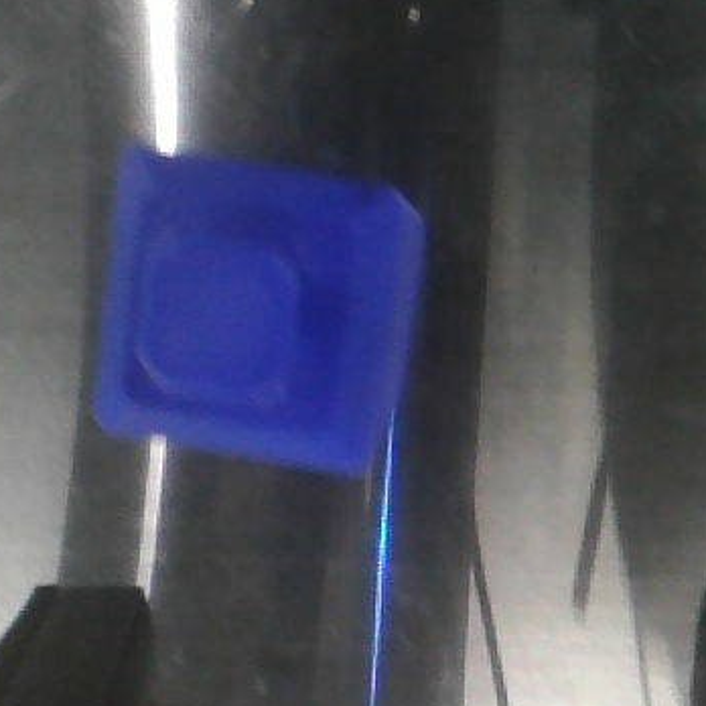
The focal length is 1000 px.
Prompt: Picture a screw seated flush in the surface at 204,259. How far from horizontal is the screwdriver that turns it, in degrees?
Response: 74

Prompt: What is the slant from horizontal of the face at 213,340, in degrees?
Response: 10

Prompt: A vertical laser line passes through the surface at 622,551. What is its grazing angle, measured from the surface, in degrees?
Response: 90

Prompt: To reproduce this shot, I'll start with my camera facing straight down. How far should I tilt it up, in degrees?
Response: 7

